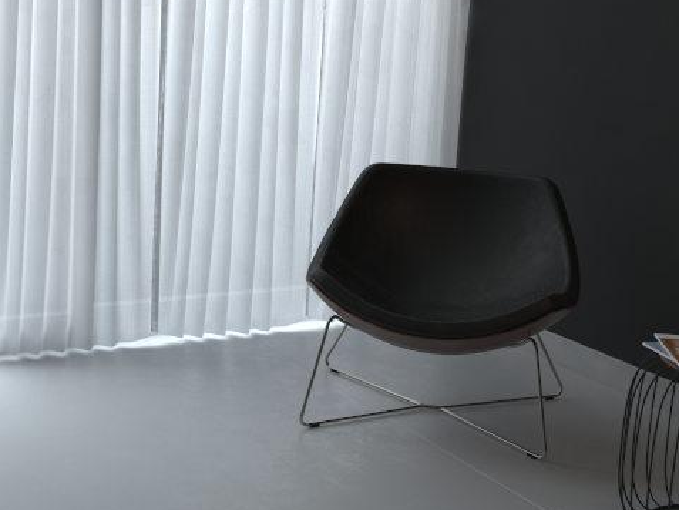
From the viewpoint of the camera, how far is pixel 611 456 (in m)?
3.61

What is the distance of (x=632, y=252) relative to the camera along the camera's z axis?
13.5 feet

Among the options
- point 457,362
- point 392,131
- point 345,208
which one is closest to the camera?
point 345,208

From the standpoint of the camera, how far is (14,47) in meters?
3.76

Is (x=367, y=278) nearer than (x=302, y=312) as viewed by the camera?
Yes

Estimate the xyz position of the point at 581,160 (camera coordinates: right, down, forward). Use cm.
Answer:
(79, -31, 427)

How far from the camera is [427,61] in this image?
4.64 metres

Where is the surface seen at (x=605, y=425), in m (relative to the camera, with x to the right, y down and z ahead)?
(0.79, 0.51, 3.86)

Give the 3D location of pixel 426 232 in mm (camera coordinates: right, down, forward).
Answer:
(273, -71, 4068)

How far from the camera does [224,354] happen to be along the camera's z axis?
14.0 feet

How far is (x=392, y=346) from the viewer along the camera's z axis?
4485 mm

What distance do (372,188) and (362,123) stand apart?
0.58 metres

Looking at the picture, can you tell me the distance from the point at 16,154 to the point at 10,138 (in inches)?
3.9

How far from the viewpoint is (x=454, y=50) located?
470 cm

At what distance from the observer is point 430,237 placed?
4.06m

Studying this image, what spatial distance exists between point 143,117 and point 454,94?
49.3 inches

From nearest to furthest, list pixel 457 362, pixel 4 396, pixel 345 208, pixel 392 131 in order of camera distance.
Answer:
pixel 4 396
pixel 345 208
pixel 457 362
pixel 392 131

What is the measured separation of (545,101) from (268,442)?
1635 mm

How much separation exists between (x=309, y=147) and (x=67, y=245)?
3.14 feet

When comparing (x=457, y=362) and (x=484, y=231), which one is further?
(x=457, y=362)

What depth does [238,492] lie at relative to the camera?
317cm

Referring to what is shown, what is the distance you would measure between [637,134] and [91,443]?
195 centimetres

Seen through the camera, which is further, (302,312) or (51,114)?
(302,312)
